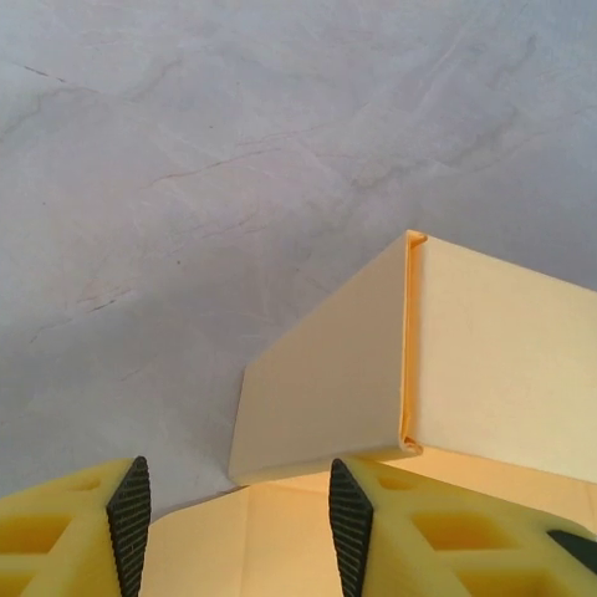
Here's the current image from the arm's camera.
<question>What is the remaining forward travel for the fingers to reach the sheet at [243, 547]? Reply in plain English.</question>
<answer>Projected onto the approach axis, the distance from the fingertips to the sheet at [243, 547] comes to 0.036 metres.</answer>
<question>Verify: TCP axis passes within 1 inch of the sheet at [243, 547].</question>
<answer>no</answer>
